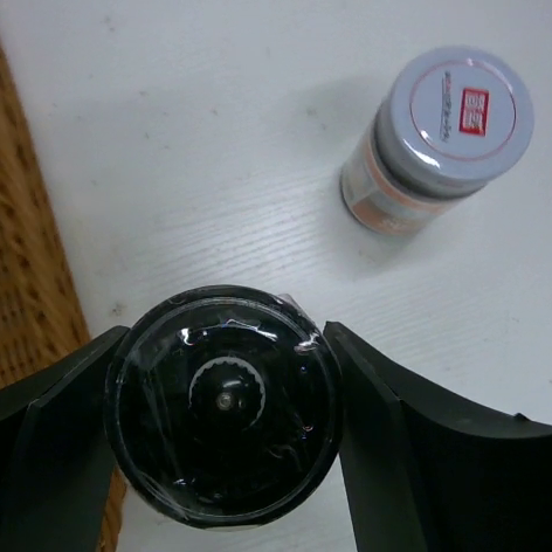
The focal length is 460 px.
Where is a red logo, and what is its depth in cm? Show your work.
Location: (473, 116)
Opposite edges: (471, 134), (476, 89)
Apparent span = √((476 − 471)² + (134 − 89)²) = 45 px
Physical span ≈ 2.0 cm
Distance from the camera = focal length × physical span ÷ apparent span = 460 × 2.0 ÷ 45 = 20.4 cm
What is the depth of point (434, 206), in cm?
21.8
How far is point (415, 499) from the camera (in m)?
0.070
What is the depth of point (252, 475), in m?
0.113
